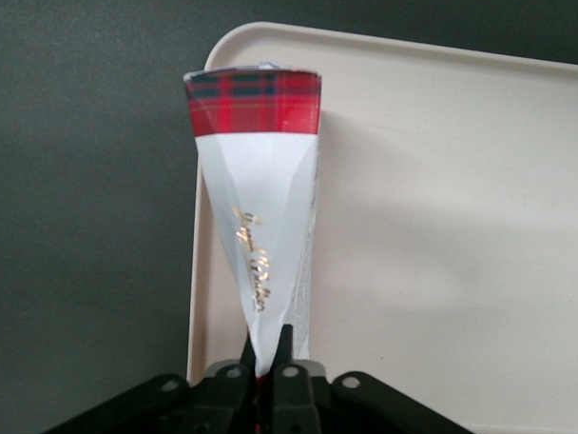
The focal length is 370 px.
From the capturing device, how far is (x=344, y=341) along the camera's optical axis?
0.831 feet

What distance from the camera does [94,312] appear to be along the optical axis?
24.1 centimetres

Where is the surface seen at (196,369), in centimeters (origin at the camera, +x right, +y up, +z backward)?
(-6.2, -10.3, -24.7)

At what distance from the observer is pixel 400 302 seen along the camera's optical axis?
0.250 m

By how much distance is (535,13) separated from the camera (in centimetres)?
21.9

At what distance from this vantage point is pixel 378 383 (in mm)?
108

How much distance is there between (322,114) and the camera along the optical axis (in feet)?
0.738

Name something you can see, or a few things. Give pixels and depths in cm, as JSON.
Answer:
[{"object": "tray", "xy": [445, 227], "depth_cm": 24.2}, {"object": "red cookie box", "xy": [255, 181], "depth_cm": 12.3}]

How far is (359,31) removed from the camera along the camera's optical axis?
217mm

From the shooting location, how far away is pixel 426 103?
0.743 ft

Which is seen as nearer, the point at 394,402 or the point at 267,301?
the point at 394,402

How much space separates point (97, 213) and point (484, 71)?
0.254m

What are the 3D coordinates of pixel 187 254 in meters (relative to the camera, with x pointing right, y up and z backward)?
(-0.065, -0.024, -0.237)

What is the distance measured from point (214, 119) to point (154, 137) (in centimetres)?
11.5

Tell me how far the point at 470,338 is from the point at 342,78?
0.650 feet

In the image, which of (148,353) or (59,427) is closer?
(59,427)

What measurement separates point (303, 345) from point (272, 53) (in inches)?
6.77

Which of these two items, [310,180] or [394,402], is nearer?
[394,402]
